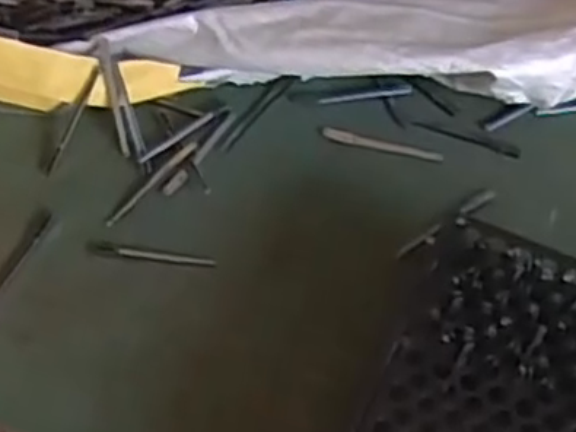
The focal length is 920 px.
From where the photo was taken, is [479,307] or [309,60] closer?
[479,307]

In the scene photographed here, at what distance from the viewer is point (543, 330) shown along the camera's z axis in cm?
40.1

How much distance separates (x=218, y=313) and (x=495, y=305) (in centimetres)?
14.6

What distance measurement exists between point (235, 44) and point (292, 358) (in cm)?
17.2

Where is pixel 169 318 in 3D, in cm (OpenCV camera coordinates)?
(-6.2, 5.4, 48.1)

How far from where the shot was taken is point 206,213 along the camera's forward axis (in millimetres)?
502

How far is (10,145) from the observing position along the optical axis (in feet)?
1.689

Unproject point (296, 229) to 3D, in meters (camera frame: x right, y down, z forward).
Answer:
(0.004, 0.007, 0.499)

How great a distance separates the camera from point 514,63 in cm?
49.3

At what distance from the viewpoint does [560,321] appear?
15.87 inches

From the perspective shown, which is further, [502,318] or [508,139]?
[508,139]

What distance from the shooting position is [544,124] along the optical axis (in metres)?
0.544

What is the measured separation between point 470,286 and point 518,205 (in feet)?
0.388

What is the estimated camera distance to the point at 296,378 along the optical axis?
46.7 cm

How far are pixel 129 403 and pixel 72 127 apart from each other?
0.533ft

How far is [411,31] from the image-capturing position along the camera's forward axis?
50.8 cm

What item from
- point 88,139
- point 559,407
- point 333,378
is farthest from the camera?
point 88,139

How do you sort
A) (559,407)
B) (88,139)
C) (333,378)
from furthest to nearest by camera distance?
(88,139) → (333,378) → (559,407)

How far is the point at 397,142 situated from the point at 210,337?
153mm

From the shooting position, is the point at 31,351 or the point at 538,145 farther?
the point at 538,145

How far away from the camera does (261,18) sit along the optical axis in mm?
513

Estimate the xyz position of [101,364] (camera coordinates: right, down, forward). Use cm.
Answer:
(-9.7, 7.7, 47.2)
